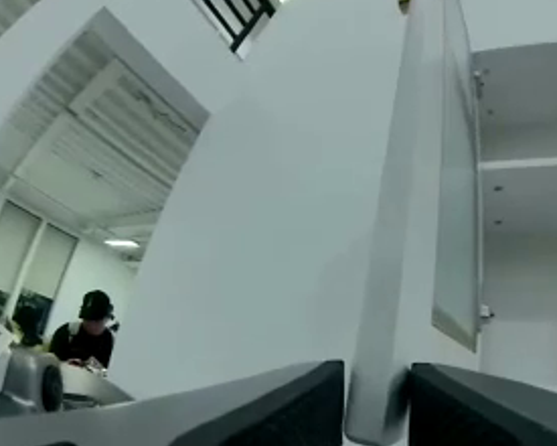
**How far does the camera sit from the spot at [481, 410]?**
About 5.4 centimeters.

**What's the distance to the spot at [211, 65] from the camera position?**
Maybe 167.9 centimeters.

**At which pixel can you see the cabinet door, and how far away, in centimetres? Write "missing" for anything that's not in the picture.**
[395, 197], 11.5 centimeters

